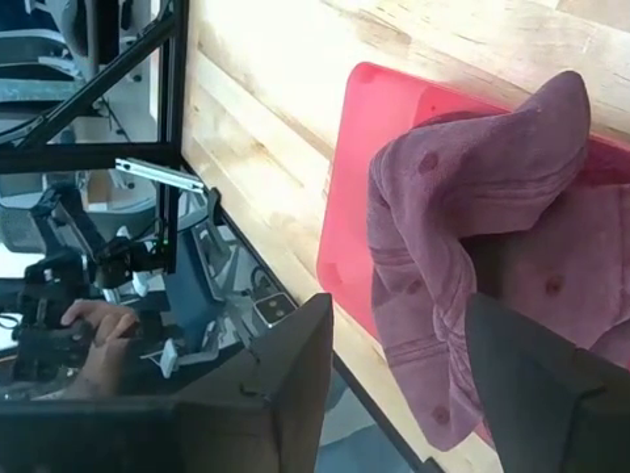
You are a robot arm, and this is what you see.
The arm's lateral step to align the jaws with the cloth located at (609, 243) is 3.5 inches to the right.
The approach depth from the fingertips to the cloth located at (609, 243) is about 2.4 inches.
